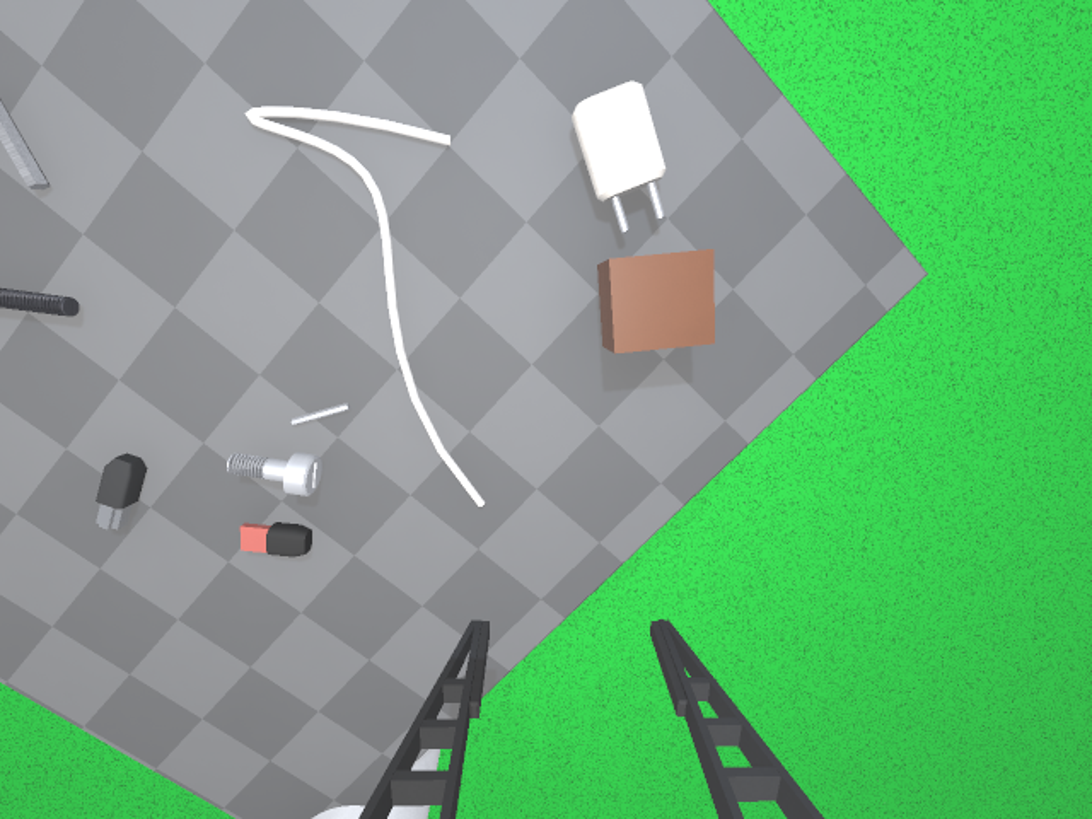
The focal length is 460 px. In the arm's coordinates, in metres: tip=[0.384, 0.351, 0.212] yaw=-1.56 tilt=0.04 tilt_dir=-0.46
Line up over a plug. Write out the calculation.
Plug: pixel (277, 538)
Going straight down, the gripper lands at: (545, 444)
Offset right in the picture ≈ -0.153 m
Offset up in the picture ≈ -0.051 m
Picture right, in the arm's axes = (cos(yaw), sin(yaw)) = (cos(-1.56), sin(-1.56)) = (0.011, -1.000)
Picture up, in the arm's axes = (-sin(yaw), cos(yaw)) = (1.000, 0.011)
Move = offset right * picture right + offset up * picture up = -0.153 * (0.011, -1.000) + (-0.051) * (1.000, 0.011) = (-0.053, 0.152) m
Goal = tip + move = (0.384, 0.351) + (-0.053, 0.152) = (0.331, 0.503) m
Length of the move = sqrt((-0.053)^2 + 0.152^2) = 0.161 m
Already lined up (within 0.02 m)? 0.161 >= 0.02, so no
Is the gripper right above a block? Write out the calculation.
Block: pixel (657, 301)
Going straight down, the gripper lands at: (545, 444)
Offset right in the picture ≈ 0.051 m
Offset up in the picture ≈ 0.082 m
Picture right, in the arm's axes = (cos(yaw), sin(yaw)) = (cos(-1.56), sin(-1.56)) = (0.011, -1.000)
Picture up, in the arm's axes = (-sin(yaw), cos(yaw)) = (1.000, 0.011)
Move = offset right * picture right + offset up * picture up = 0.051 * (0.011, -1.000) + 0.082 * (1.000, 0.011) = (0.083, -0.050) m
Goal = tip + move = (0.384, 0.351) + (0.083, -0.050) = (0.467, 0.301) m
Length of the move = sqrt(0.083^2 + (-0.050)^2) = 0.097 m
Lined up (within 0.02 m)? 0.097 >= 0.02, so no
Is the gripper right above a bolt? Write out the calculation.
Bolt: pixel (292, 473)
Going straight down, the gripper lands at: (545, 444)
Offset right in the picture ≈ -0.135 m
Offset up in the picture ≈ -0.009 m
Picture right, in the arm's axes = (cos(yaw), sin(yaw)) = (cos(-1.56), sin(-1.56)) = (0.011, -1.000)
Picture up, in the arm's axes = (-sin(yaw), cos(yaw)) = (1.000, 0.011)
Move = offset right * picture right + offset up * picture up = -0.135 * (0.011, -1.000) + (-0.009) * (1.000, 0.011) = (-0.010, 0.135) m
Goal = tip + move = (0.384, 0.351) + (-0.010, 0.135) = (0.374, 0.486) m
Length of the move = sqrt((-0.010)^2 + 0.135^2) = 0.135 m
Lined up (within 0.02 m)? 0.135 >= 0.02, so no
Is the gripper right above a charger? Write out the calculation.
Charger: pixel (620, 145)
Going straight down, the gripper lands at: (545, 444)
Offset right in the picture ≈ 0.033 m
Offset up in the picture ≈ 0.153 m
Picture right, in the arm's axes = (cos(yaw), sin(yaw)) = (cos(-1.56), sin(-1.56)) = (0.011, -1.000)
Picture up, in the arm's axes = (-sin(yaw), cos(yaw)) = (1.000, 0.011)
Move = offset right * picture right + offset up * picture up = 0.033 * (0.011, -1.000) + 0.153 * (1.000, 0.011) = (0.153, -0.031) m
Goal = tip + move = (0.384, 0.351) + (0.153, -0.031) = (0.537, 0.320) m
Length of the move = sqrt(0.153^2 + (-0.031)^2) = 0.156 m
Lined up (within 0.02 m)? 0.156 >= 0.02, so no
